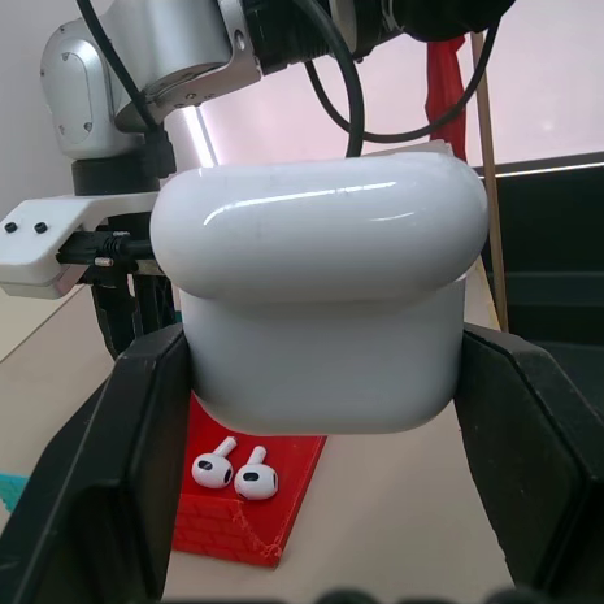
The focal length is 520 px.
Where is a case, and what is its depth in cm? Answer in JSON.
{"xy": [316, 285], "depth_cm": 7.7}
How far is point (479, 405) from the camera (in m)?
0.08
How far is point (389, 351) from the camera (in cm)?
8.6
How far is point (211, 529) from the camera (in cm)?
19.1
